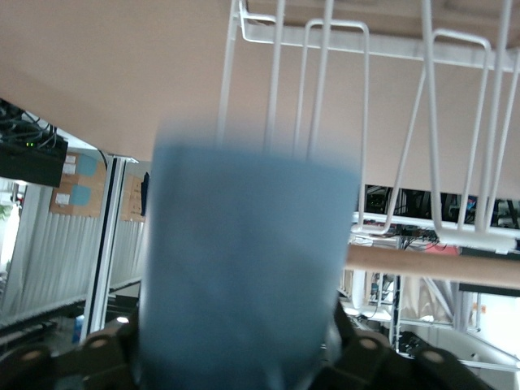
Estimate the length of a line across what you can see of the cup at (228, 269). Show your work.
True size ≈ 6.0 cm
Opposite edges: (145, 262), (339, 279)
Size in the image = sqrt((339 - 145)^2 + (279 - 262)^2) = 195 px
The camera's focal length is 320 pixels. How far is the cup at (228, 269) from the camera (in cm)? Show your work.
Depth = focal length * true size / size in the image = 320 * 6.0 / 195 = 9.8 cm
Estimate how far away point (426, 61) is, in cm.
21.4
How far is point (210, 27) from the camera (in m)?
0.262
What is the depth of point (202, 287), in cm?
9.1
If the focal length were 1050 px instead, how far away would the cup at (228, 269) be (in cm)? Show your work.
Depth = focal length * true size / size in the image = 1050 * 6.0 / 195 = 32.3 cm
